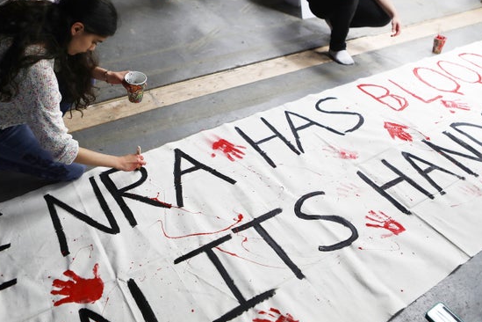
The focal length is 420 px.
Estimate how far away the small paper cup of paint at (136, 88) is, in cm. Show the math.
Opposite edges: (134, 70), (134, 103)
Real size ≈ 14.8 cm
Size in the image = 103 - 70 = 33 px
Depth = focal length * real size / size in the image = 420 * 14.8 / 33 = 188.4 cm
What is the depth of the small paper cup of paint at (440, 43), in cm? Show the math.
Opposite edges: (441, 34), (435, 54)
Real size ≈ 14.8 cm
Size in the image = sqrt((441 - 435)^2 + (54 - 34)^2) = 21 px
Depth = focal length * real size / size in the image = 420 * 14.8 / 21 = 296.0 cm
